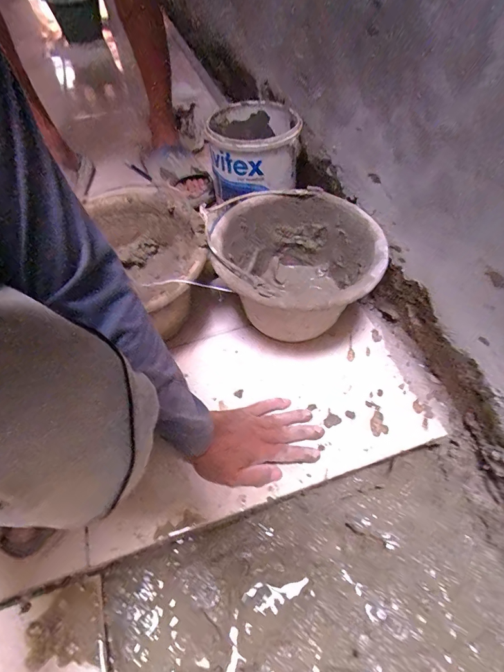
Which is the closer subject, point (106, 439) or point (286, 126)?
point (106, 439)

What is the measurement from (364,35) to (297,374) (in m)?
0.463

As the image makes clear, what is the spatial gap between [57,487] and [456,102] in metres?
0.421

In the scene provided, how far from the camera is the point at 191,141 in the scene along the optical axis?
105.6 cm

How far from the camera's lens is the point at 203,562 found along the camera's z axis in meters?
0.469

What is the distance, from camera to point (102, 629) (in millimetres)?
437

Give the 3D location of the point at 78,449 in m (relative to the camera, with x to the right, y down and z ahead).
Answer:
(-0.102, 0.067, 0.210)

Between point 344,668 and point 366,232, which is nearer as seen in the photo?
point 344,668

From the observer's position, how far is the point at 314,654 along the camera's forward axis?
41.2cm

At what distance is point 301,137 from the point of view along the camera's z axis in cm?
72.3

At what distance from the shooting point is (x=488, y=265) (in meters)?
0.375

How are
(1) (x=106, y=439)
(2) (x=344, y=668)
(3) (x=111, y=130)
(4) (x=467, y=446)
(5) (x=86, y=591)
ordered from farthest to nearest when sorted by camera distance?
(3) (x=111, y=130) → (4) (x=467, y=446) → (5) (x=86, y=591) → (2) (x=344, y=668) → (1) (x=106, y=439)

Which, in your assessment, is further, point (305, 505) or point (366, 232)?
point (366, 232)

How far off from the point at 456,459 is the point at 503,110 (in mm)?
462

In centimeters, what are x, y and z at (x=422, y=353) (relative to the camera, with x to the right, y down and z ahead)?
(27.2, 2.7, 57.3)

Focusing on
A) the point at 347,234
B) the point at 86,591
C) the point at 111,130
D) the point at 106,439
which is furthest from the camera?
the point at 111,130

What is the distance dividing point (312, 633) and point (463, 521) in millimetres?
251

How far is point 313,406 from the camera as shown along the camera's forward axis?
21.30 inches

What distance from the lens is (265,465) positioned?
18.52 inches

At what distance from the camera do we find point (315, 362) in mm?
589

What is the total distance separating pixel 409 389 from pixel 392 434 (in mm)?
84

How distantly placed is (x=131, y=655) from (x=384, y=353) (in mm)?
533

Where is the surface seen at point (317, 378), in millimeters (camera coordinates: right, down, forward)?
(104, 68, 570)
